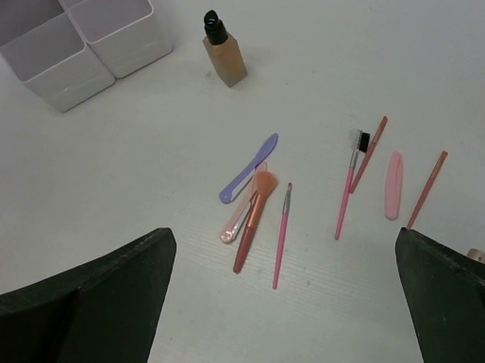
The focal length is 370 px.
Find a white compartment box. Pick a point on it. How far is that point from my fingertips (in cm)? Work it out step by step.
Where the fingertips would meet: pixel (282, 236), depth ~ 14.9 cm
White compartment box: pixel (31, 30), depth ~ 44.9 cm
Forward = object depth - fingertip depth = 44.9 - 14.9 = 30.0 cm
Right of the fingertips ~ -30.7 cm
Down from the fingertips ~ -20.9 cm
Straight-line distance = sqrt(forward**2 + right**2 + down**2) = sqrt(30.0**2 + (-30.7)**2 + (-20.9)**2) = 47.7 cm
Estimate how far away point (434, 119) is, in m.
0.436
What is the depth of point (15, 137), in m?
0.507
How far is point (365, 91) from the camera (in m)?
0.462
